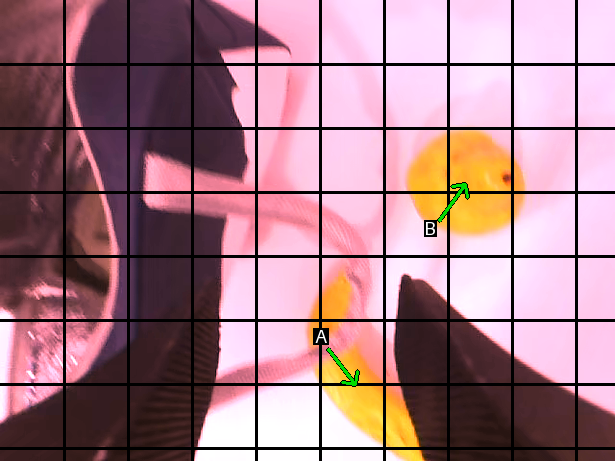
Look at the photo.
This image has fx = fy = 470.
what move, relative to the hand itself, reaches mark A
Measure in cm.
Right by 3.5 centimetres, down by 15.7 centimetres and forward by 13.5 centimetres.
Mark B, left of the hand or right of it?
Right.
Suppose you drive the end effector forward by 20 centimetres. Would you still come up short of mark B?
Nope.
